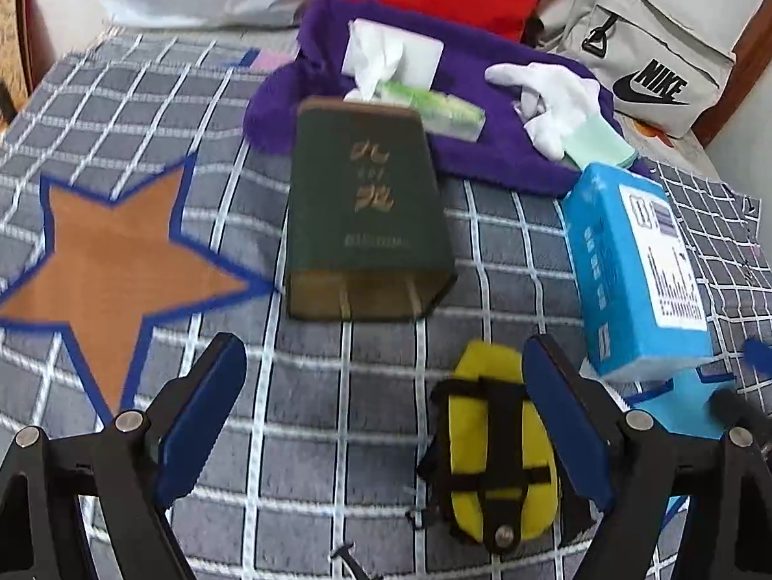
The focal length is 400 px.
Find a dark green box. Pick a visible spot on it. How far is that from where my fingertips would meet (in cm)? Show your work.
Where the fingertips would meet: pixel (384, 335), depth: about 13.1 cm
Dark green box: pixel (366, 209), depth: about 18.9 cm
Forward = object depth - fingertip depth = 18.9 - 13.1 = 5.8 cm
Right of the fingertips: about -0.9 cm
Down from the fingertips: about -4.5 cm
Straight-line distance = sqrt(forward^2 + right^2 + down^2) = sqrt(5.8^2 + (-0.9)^2 + (-4.5)^2) = 7.4 cm
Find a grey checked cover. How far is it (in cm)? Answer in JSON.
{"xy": [327, 417], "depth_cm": 18.5}
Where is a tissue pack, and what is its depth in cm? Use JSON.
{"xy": [392, 66], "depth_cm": 31.5}
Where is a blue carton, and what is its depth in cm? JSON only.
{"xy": [632, 268], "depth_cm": 22.1}
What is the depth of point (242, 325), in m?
0.20
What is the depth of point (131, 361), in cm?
17.4
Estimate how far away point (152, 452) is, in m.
0.06
